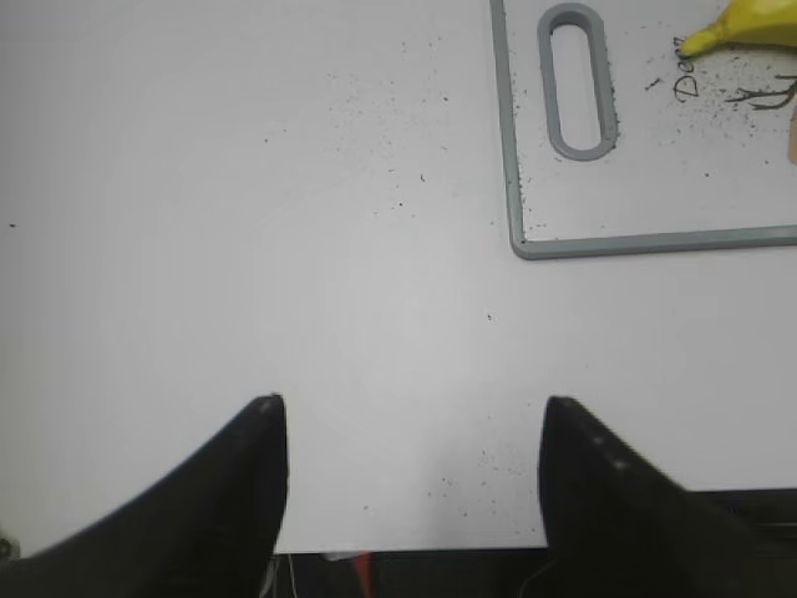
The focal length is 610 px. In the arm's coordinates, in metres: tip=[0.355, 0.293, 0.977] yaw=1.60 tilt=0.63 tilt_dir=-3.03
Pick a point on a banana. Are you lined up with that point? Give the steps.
Banana: at (749, 21)
Where the gripper would land if lowered straight down: (430, 449)
Error right in the image ≈ 0.187 m
Error up in the image ≈ 0.243 m
Image right, in the arm's axes = (cos(yaw), sin(yaw)) = (cos(1.60), sin(1.60)) = (-0.029, 1.000)
Image up, in the arm's axes = (-sin(yaw), cos(yaw)) = (-1.000, -0.029)
Move = error right * image right + error up * image up = 0.187 * (-0.029, 1.000) + 0.243 * (-1.000, -0.029) = (-0.248, 0.180) m
Goal = tip + move = (0.355, 0.293) + (-0.248, 0.180) = (0.107, 0.473) m
Distance to move = sqrt((-0.248)^2 + 0.180^2) = 0.306 m
Lined up (within 0.02 m)? 0.306 >= 0.02, so no
